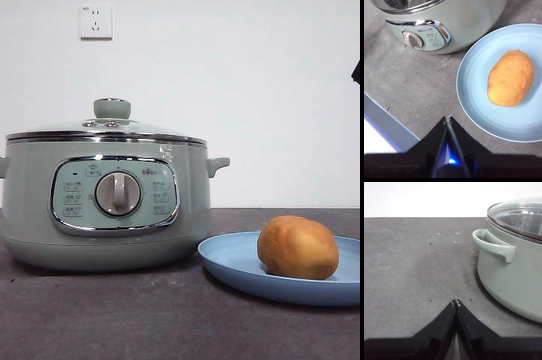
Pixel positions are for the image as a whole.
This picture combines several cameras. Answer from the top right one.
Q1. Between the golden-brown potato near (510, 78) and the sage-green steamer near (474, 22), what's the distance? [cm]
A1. 11.4

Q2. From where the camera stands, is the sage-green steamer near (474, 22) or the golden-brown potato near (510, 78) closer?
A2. golden-brown potato

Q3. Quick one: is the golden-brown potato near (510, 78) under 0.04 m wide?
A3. No

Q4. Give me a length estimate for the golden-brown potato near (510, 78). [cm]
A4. 8.8

